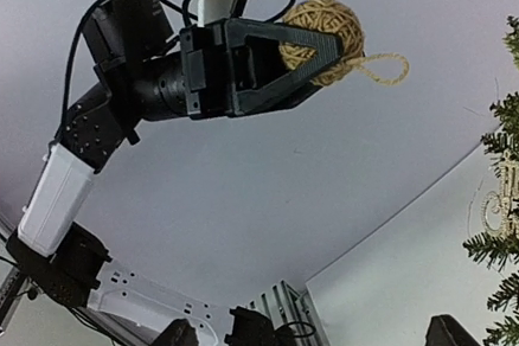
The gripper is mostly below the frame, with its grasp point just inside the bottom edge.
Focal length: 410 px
What planar move lines the claw up with the brown twine ball, no forward motion?
Right 0.7 centimeters, up 4.5 centimeters
Given the gripper's current pointing direction, how far ahead of the fingertips is the brown twine ball?
19.1 centimeters
